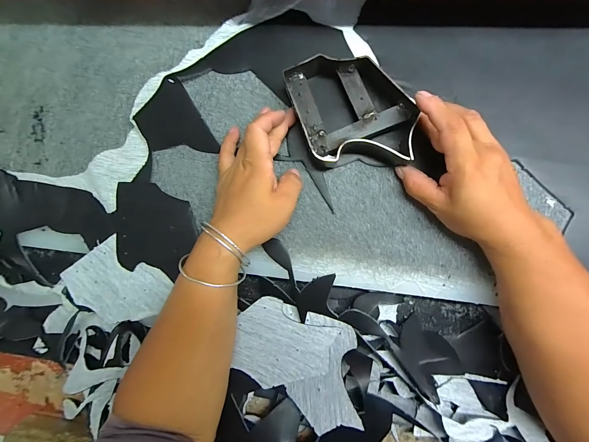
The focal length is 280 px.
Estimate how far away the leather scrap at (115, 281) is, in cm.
31.7
